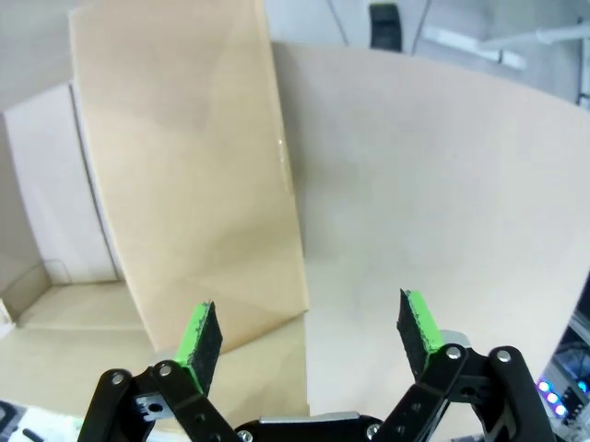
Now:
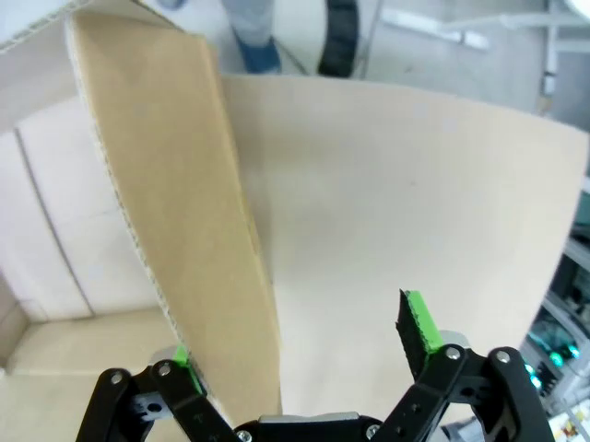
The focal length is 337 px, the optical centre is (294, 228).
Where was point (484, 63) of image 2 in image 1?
[521, 82]
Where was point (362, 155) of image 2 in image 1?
[404, 126]
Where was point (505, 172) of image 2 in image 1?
[543, 157]
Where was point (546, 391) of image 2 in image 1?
[571, 417]
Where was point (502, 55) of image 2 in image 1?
[539, 75]
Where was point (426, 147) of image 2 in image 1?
[465, 124]
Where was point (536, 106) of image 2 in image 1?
hidden
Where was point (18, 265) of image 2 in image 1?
[49, 222]
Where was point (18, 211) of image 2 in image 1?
[57, 164]
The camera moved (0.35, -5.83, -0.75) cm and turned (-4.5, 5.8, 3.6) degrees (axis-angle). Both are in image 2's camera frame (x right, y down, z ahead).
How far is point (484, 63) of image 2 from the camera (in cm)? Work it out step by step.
Same point in image 1: (521, 82)
Lens distortion: too large to triangulate
Depth ≈ 107.3 cm
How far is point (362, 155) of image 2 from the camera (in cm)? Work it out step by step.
Same point in image 1: (404, 126)
Lens distortion: too large to triangulate
Depth ≈ 31.4 cm
